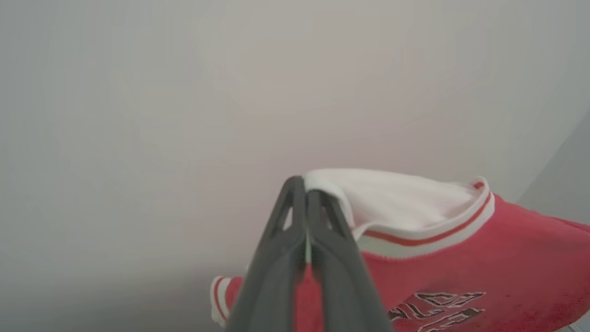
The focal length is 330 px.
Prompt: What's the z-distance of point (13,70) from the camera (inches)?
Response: Looks like 9.5 inches.

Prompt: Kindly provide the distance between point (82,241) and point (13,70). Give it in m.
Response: ~0.167 meters

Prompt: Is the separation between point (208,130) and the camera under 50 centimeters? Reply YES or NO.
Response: YES

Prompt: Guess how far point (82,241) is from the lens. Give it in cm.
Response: That's 33.1 centimeters.

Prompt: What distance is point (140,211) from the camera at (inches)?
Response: It's about 13.0 inches away.

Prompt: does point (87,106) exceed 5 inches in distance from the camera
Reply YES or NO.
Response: YES

